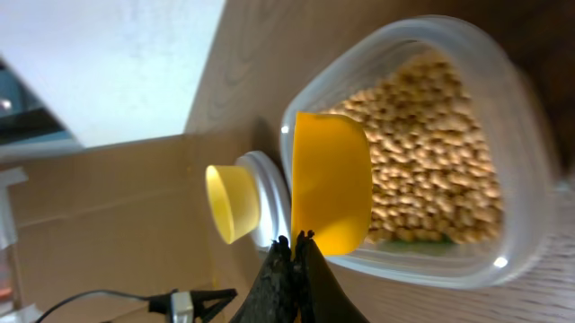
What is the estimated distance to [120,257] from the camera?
103.6 cm

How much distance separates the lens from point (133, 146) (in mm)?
1124

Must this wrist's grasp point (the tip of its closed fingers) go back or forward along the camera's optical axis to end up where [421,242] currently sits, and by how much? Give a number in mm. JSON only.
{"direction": "forward", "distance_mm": 60}

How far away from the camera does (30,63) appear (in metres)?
0.547

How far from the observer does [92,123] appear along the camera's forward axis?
87.7cm

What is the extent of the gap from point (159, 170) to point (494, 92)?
1.193 m

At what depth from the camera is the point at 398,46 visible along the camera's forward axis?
130mm

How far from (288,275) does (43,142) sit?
3.928ft

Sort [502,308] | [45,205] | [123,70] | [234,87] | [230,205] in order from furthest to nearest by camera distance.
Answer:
[45,205] → [123,70] → [234,87] → [230,205] → [502,308]

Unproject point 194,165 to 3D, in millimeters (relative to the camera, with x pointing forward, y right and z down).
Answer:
(1073, -332, 20)

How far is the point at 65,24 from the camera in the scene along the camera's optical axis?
1.549ft

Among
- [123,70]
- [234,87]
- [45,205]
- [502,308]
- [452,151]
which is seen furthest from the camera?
[45,205]

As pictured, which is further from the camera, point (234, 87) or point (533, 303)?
point (234, 87)

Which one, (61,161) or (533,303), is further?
(61,161)

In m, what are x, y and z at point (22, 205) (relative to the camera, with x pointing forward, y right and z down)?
(0.953, -0.864, 0.149)

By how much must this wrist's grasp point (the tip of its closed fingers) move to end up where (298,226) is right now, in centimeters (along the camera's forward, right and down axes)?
(0.7, 0.5, -1.2)

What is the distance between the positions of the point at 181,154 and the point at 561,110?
1.191 m

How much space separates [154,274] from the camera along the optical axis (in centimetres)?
107.1

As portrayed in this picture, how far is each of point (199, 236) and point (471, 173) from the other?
3.757ft

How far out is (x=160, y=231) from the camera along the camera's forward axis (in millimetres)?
1106

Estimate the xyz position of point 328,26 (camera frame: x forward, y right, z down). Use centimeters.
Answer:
(26.9, 4.1, -12.4)

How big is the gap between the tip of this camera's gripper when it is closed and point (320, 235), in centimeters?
1.7

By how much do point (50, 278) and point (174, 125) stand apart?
644 millimetres

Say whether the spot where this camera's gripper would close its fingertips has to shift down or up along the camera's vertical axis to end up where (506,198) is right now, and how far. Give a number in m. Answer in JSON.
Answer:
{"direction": "up", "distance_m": 0.022}

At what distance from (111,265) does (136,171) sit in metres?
0.341

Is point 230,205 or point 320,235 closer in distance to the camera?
point 320,235

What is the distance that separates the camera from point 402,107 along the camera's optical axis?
0.161m
